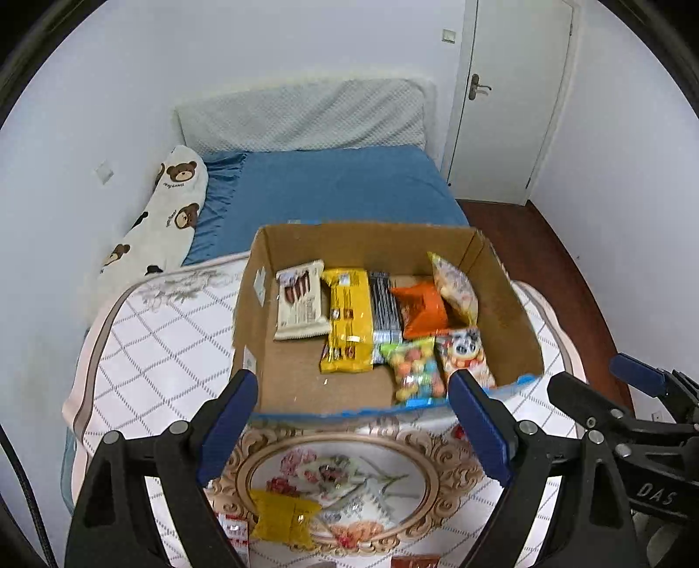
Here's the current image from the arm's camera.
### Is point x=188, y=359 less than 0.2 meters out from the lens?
no

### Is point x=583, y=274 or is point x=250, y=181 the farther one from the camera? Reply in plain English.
Of point x=583, y=274 and point x=250, y=181, the one sitting further away is point x=583, y=274.

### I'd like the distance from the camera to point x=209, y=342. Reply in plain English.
Along the camera's viewing axis, point x=209, y=342 is 0.34 meters out.

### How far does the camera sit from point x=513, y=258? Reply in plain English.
Point x=513, y=258 appears at a camera distance of 1.59 meters.

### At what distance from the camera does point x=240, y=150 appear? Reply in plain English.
The estimated depth of point x=240, y=150 from the camera is 1.42 meters.

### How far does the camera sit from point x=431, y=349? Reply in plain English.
Point x=431, y=349 lies at roughly 0.34 meters from the camera.

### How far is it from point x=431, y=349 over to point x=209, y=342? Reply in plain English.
Measured point to point, point x=431, y=349 and point x=209, y=342 are 0.30 meters apart.

